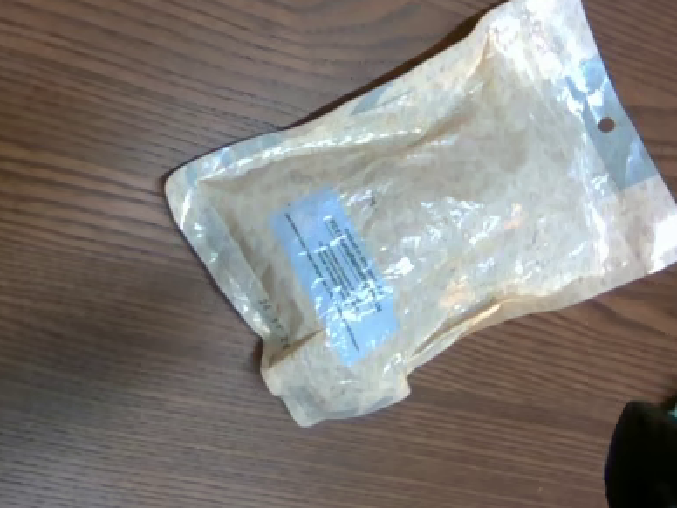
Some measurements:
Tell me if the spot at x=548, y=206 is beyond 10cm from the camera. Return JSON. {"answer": true}
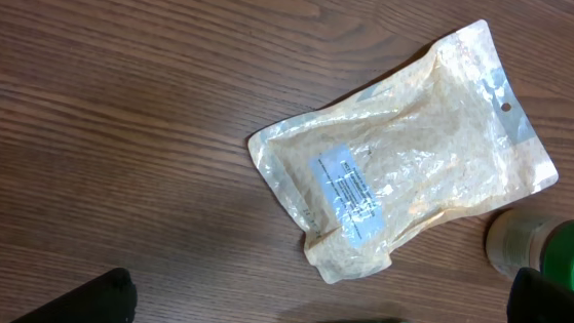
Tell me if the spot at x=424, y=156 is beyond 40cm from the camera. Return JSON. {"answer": false}
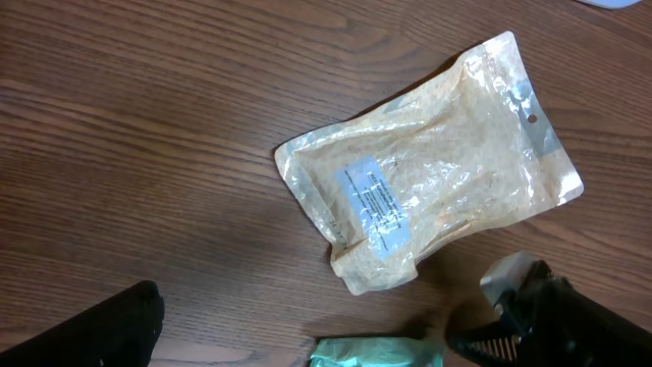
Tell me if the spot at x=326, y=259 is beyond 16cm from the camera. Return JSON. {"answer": true}
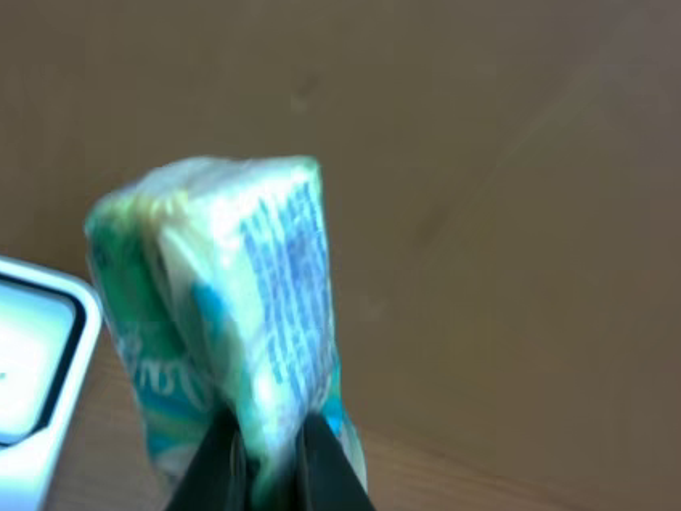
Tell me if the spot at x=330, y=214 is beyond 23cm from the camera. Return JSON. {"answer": true}
